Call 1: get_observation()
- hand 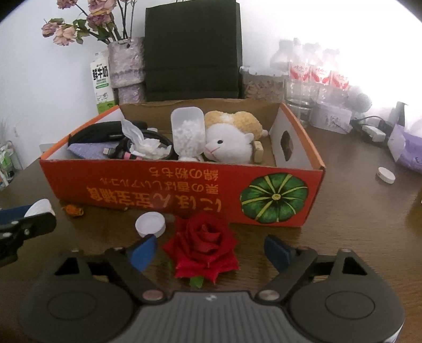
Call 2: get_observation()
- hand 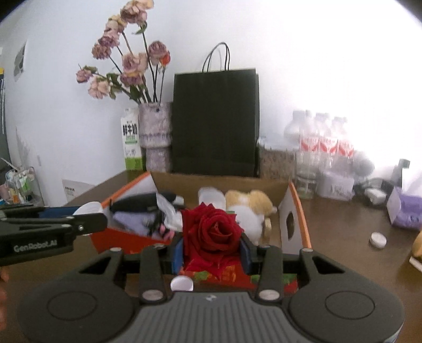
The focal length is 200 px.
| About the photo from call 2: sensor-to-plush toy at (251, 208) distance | 13.7 in |
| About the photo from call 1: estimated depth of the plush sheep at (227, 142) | 9.7 in |
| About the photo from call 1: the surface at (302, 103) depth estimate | 16.7 in |
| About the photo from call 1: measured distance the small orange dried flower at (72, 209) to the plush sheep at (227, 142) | 8.4 in |
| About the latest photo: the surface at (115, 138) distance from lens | 32.3 in |
